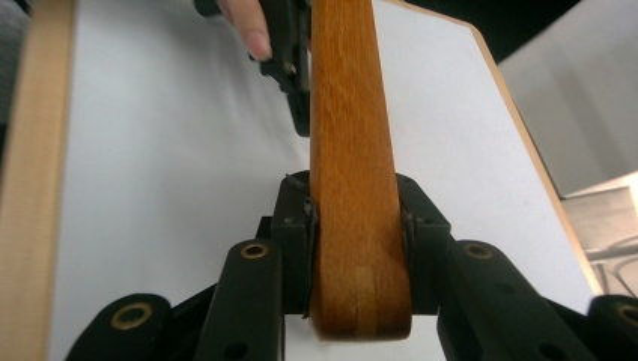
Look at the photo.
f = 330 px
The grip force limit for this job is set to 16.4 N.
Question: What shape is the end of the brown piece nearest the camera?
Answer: It is squared off with rounded corners.

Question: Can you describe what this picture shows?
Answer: A black gripper holds a brown wooden bar above a white surface with a light wood edge, and part of a hand is visible near the top.

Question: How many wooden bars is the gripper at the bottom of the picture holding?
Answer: It is holding one wooden bar.

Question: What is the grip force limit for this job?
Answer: The grip force limit is 16.4 N.

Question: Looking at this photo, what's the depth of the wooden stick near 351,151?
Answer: About 9.9 centimeters.

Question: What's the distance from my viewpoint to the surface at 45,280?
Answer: About 17.5 centimeters.

